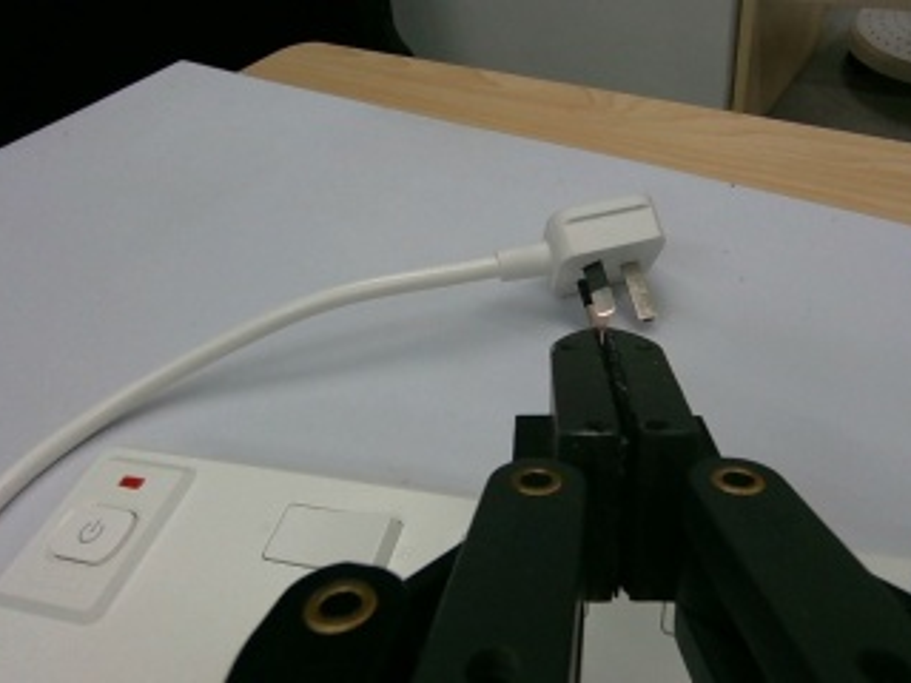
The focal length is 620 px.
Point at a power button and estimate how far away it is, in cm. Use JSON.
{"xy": [95, 527], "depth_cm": 14.4}
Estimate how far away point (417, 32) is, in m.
1.609
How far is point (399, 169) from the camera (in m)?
0.294
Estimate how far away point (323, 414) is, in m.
0.194
